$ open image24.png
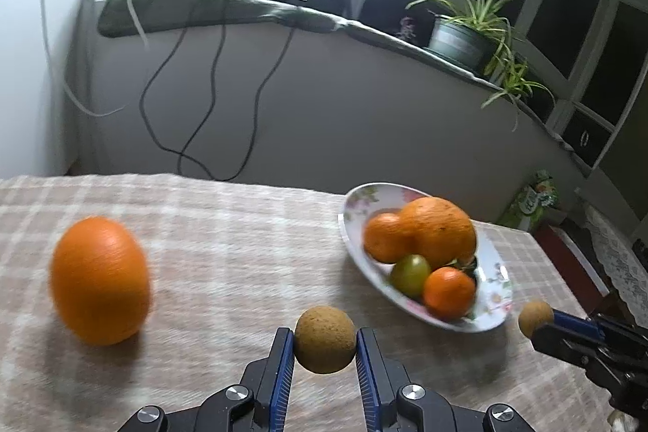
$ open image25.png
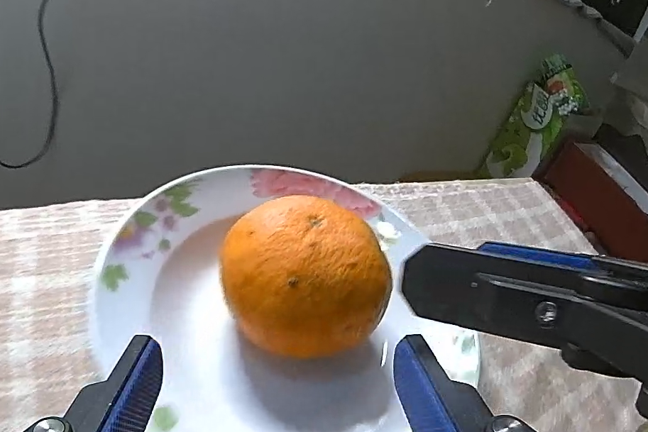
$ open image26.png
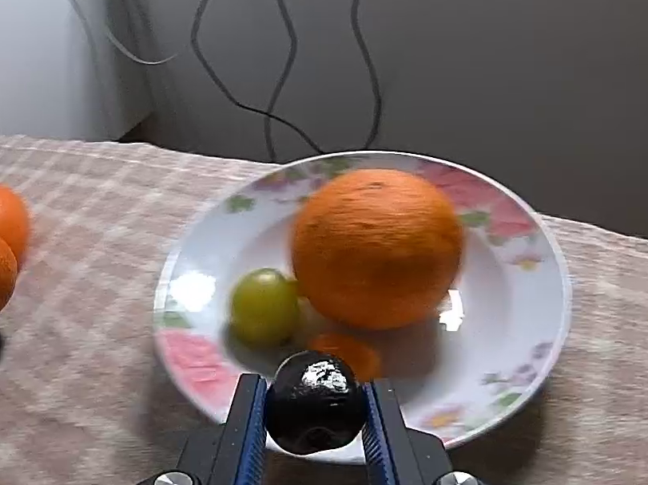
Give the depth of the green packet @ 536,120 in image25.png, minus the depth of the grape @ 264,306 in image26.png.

0.526 metres

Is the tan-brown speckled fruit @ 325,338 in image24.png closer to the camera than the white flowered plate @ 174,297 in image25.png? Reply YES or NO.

YES

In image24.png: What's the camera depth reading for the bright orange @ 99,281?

~0.111 metres

